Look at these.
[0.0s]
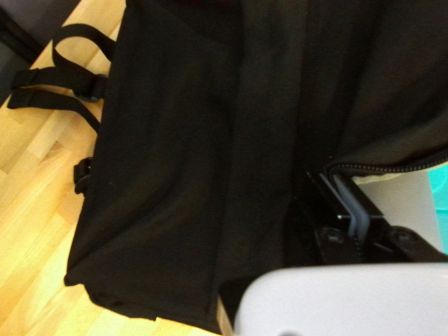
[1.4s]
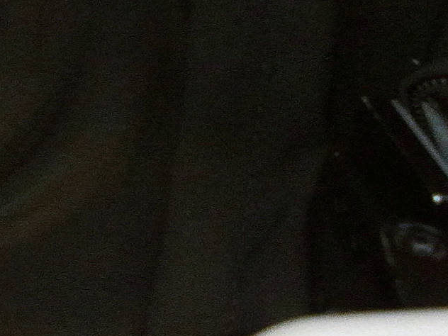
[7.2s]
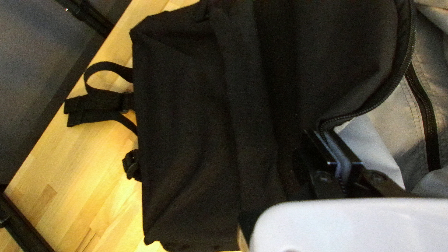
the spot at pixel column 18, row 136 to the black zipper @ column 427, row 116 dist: 73.4cm
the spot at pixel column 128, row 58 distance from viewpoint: 42.1cm
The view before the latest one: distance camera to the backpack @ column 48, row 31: 21.9cm
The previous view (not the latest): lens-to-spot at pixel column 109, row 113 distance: 21.3cm
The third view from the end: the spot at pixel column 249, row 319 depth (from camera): 7.2cm
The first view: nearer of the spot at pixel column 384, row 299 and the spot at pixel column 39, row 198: the spot at pixel column 384, row 299
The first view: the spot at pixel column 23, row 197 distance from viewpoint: 36.8cm
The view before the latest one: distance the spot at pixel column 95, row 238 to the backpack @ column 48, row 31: 6.4cm
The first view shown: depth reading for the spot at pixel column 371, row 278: 8.1cm
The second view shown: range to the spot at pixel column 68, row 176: 21.3cm
